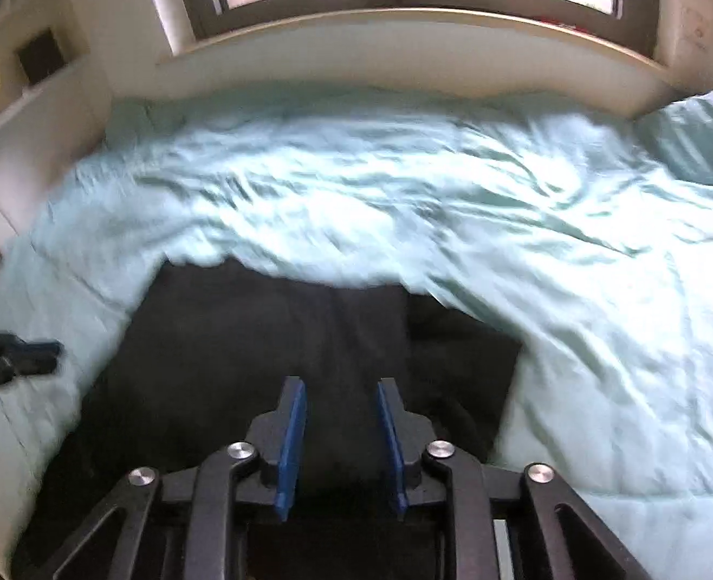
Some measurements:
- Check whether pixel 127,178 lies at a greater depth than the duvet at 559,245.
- yes
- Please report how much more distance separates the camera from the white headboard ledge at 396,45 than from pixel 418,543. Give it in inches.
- approximately 13.7 in
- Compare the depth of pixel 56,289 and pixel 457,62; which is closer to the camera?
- pixel 56,289
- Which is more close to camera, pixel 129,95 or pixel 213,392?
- pixel 213,392
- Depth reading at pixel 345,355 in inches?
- approximately 12.7 in
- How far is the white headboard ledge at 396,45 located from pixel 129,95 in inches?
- approximately 34.8 in
